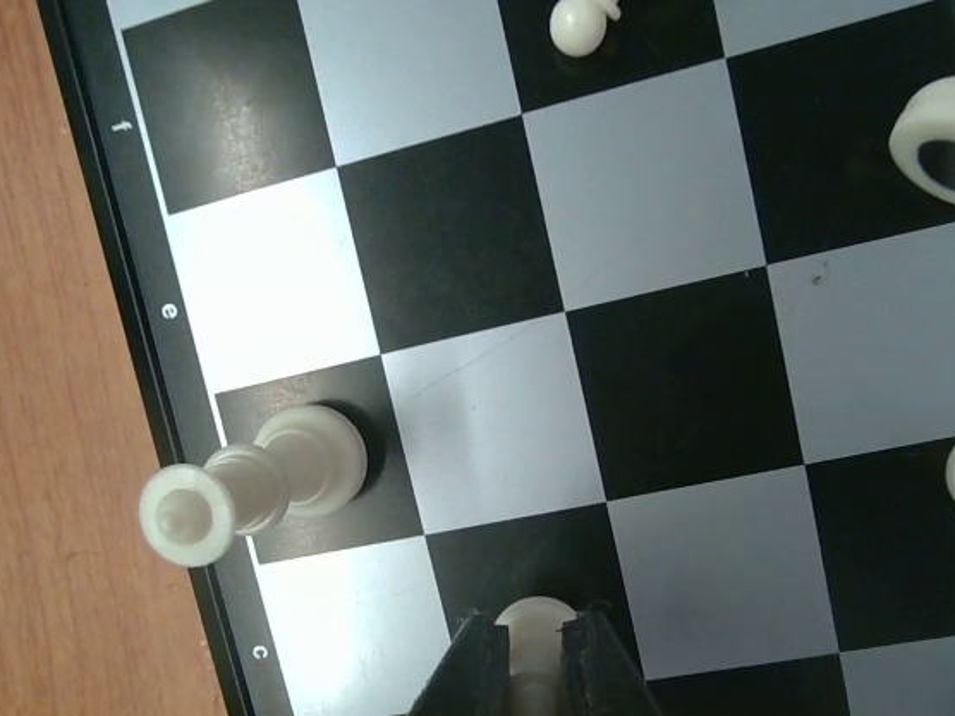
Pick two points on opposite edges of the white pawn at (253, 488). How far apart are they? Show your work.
True span ≈ 1.2 cm
Endpoints: (232, 444), (271, 524)
Span in pixels = √((271 - 232)² + (524 - 444)²) = 89 px
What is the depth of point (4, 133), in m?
0.136
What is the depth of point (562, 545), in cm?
11.2
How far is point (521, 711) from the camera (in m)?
0.087
